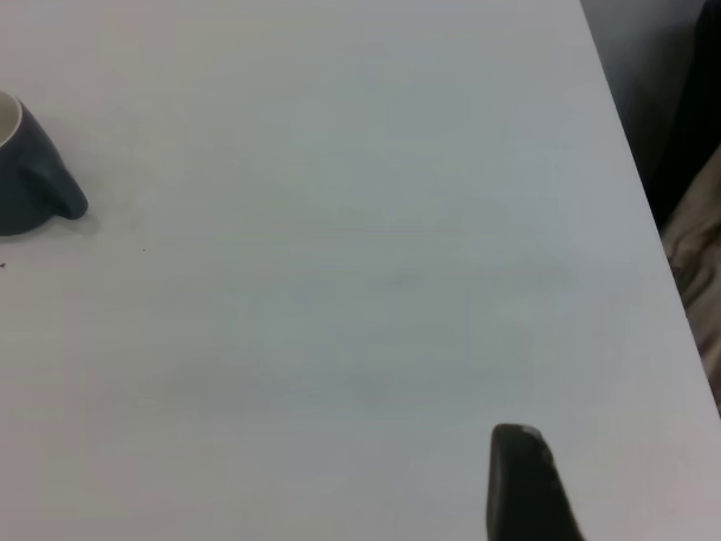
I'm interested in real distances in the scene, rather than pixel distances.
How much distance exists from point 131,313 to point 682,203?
2.494 ft

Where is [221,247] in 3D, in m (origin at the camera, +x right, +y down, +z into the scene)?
(-0.112, -0.019, 0.580)

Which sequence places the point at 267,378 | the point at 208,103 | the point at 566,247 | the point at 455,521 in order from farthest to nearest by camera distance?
the point at 208,103, the point at 566,247, the point at 267,378, the point at 455,521

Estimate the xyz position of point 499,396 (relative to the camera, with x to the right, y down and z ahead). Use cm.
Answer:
(9.8, 8.9, 50.6)

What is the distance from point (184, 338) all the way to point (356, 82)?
299 mm

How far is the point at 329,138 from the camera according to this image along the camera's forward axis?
0.643 m

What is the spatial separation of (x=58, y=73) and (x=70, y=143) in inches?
3.70

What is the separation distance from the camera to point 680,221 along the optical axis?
3.221 ft

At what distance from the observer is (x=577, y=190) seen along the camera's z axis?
0.606 meters

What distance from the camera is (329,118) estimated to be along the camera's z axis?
0.656m

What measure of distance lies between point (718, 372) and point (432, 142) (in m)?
0.490

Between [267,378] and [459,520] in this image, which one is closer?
[459,520]

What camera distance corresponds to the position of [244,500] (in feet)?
1.537

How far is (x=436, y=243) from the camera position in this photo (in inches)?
22.76

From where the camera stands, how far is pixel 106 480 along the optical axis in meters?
0.477

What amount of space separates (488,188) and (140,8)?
411 mm

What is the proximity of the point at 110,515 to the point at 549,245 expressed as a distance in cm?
37.5

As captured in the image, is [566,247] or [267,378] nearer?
[267,378]

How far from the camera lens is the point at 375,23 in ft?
2.385

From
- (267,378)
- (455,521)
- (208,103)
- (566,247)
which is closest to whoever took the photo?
(455,521)

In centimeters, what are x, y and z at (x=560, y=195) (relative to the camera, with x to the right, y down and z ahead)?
(16.7, -6.3, 60.4)

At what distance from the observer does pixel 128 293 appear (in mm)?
557

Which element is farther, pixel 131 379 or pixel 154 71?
pixel 154 71
